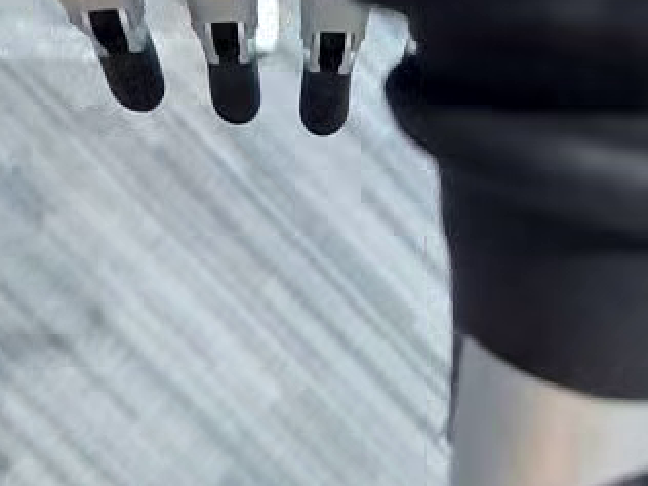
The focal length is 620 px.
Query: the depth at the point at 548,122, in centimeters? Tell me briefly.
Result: The distance between the lens and the point at 548,122 is 6.4 cm.
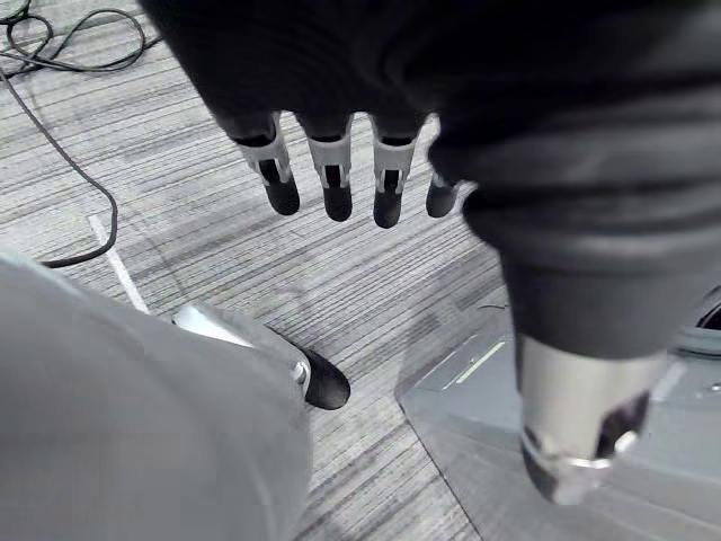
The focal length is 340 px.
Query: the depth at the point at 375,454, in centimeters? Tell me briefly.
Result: The distance between the lens and the point at 375,454 is 53.1 cm.
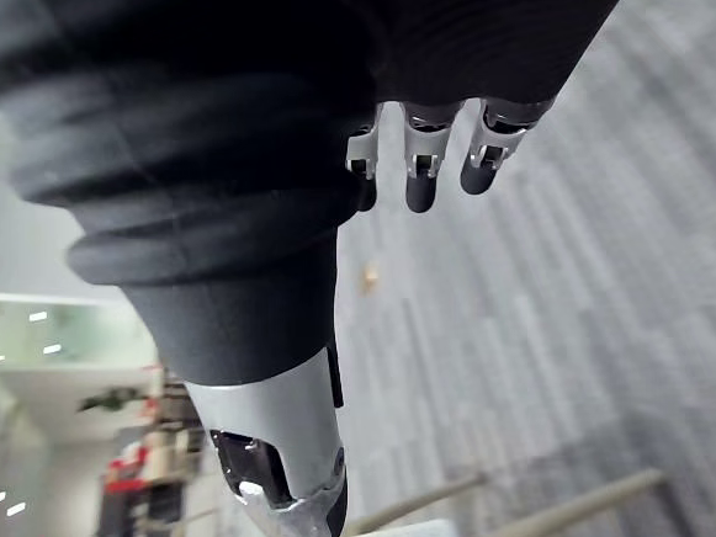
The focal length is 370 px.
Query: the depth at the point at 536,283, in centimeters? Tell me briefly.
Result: The distance between the lens and the point at 536,283 is 78.9 cm.
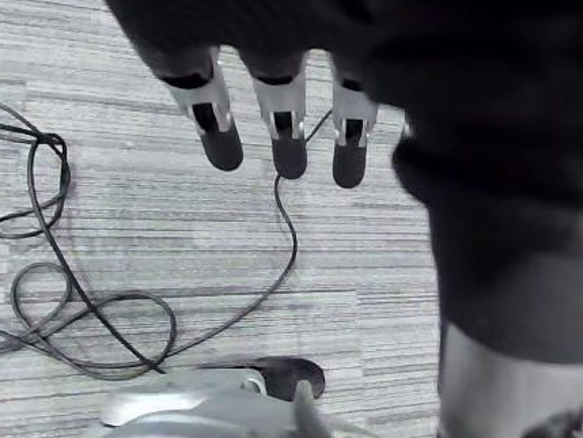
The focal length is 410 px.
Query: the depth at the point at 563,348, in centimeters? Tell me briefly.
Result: The distance between the lens and the point at 563,348 is 6.9 cm.
